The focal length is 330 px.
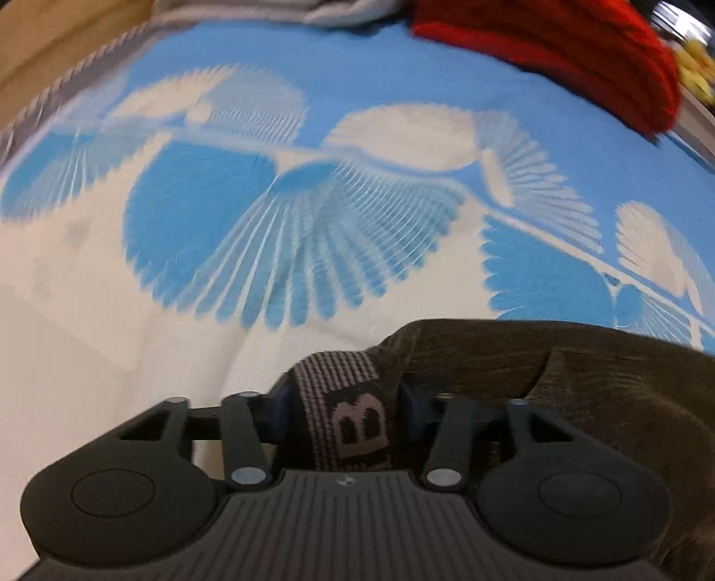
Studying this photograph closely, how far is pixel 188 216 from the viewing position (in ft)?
0.710

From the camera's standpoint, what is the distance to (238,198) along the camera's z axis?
0.741ft

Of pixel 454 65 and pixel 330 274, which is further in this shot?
pixel 454 65

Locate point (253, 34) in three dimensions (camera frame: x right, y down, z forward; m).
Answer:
(-0.161, -0.443, 0.414)

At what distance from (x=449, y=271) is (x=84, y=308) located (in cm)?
24.9

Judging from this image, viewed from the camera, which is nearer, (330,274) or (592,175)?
(330,274)

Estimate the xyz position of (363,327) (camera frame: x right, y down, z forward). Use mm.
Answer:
(8, 16, 186)

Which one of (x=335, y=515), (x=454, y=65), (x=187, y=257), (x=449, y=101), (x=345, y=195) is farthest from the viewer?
(x=454, y=65)

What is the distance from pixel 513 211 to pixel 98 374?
1.045 feet

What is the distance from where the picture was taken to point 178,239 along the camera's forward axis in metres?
0.207

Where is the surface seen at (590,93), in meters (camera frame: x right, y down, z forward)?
(0.443, -0.378, 0.403)

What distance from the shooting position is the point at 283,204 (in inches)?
8.84

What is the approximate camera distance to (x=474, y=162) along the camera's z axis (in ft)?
0.870

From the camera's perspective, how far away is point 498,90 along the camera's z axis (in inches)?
13.99

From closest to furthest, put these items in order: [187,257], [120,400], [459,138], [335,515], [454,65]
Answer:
[335,515]
[120,400]
[187,257]
[459,138]
[454,65]

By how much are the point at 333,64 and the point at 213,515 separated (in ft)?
1.488

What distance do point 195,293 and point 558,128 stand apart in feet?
1.475

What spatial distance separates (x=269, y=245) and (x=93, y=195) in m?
0.189

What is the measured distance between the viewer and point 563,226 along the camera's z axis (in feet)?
0.789

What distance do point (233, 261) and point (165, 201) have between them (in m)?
0.089

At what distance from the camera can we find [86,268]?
0.628 ft

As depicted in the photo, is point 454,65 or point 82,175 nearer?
point 82,175

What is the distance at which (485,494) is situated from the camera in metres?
0.053
